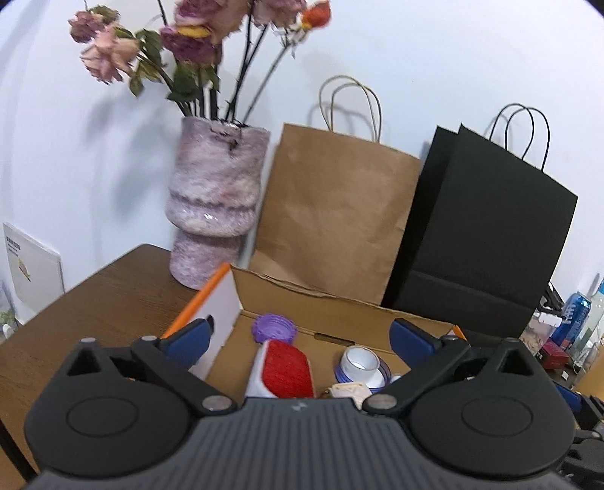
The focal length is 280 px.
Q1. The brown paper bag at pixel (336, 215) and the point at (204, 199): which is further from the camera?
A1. Probably the brown paper bag at pixel (336, 215).

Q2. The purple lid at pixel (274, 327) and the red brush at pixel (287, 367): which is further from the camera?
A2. Probably the purple lid.

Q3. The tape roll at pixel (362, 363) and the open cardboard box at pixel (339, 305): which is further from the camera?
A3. Probably the open cardboard box.

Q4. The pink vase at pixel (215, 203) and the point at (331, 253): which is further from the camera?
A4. Probably the point at (331, 253).

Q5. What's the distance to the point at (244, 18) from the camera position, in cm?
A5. The depth is 21.1 cm.

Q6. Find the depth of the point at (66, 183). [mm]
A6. Its depth is about 486 mm.

